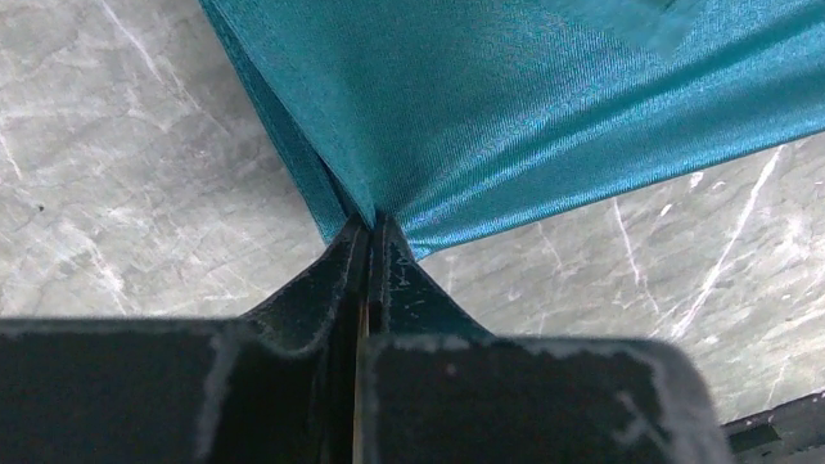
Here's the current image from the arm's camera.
[request] How far is the cloth located at (530, 27) laterally from where the fingertips are?
[reply] Right by 0.035 metres.
[request] How far must you still advance to be level with the cloth located at (530, 27)?
[reply] About 0.020 metres.
